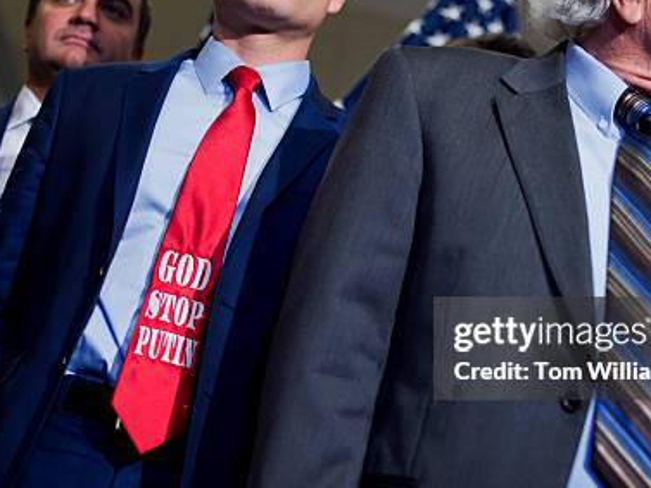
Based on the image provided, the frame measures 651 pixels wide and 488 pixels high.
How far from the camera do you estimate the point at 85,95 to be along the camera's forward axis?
6.38ft

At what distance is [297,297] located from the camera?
5.01 ft

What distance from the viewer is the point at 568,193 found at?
158cm

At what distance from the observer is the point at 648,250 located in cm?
161

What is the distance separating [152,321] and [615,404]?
23.1 inches

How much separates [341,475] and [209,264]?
43 centimetres

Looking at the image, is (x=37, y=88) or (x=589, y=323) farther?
(x=37, y=88)

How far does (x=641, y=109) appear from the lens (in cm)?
173

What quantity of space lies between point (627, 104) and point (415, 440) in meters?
0.55

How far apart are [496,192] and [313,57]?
5.66 m

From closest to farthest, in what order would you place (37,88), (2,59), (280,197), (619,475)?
1. (619,475)
2. (280,197)
3. (37,88)
4. (2,59)

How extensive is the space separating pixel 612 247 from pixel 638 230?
0.05m

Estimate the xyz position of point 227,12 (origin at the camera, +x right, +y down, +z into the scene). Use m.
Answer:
(-0.15, -0.35, 2.06)

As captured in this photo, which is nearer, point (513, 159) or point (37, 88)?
point (513, 159)

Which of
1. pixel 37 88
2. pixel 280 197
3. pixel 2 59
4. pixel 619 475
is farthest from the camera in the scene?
pixel 2 59

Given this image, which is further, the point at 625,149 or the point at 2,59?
the point at 2,59

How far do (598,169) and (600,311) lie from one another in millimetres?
213

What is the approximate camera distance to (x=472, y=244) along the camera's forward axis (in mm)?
1550

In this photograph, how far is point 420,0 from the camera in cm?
658

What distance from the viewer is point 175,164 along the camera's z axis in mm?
1862

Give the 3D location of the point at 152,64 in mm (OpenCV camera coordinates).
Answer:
(-256, -266, 2008)

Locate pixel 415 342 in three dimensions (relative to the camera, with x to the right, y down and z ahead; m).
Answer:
(0.10, 0.11, 1.54)

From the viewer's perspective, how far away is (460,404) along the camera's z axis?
1500 millimetres
